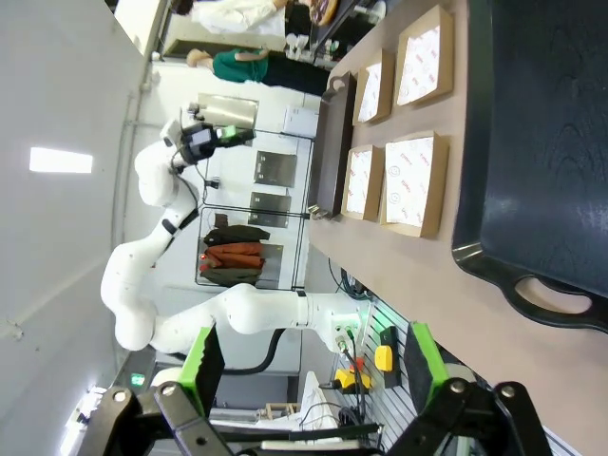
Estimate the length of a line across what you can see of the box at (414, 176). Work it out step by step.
Physical size ~ 15.0 cm
Endpoints: (409, 235), (418, 133)
Apparent size = sqrt((418 - 409)**2 + (235 - 133)**2) = 102 px
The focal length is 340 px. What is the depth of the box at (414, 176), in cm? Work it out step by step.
Distance from the camera = focal length * physical size / apparent size = 340 * 15.0 / 102 = 50.0 cm
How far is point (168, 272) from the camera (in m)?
4.193
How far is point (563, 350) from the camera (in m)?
0.224
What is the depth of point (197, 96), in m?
4.116
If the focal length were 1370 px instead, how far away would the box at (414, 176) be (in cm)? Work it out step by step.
Distance from the camera = focal length * physical size / apparent size = 1370 * 15.0 / 102 = 201.5 cm
